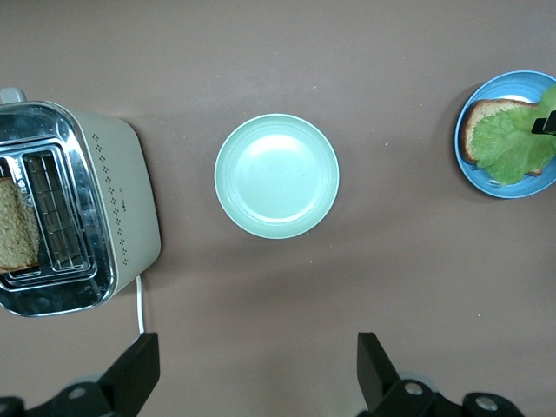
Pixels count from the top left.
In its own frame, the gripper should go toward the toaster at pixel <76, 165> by twenty-two centimetres left and ten centimetres up.
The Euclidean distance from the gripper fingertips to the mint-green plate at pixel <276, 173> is forty-one centimetres.
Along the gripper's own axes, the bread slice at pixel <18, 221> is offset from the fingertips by twenty-nine centimetres left, three centimetres up and twenty-three centimetres forward.
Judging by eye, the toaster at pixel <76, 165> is thirty-eight centimetres from the camera.
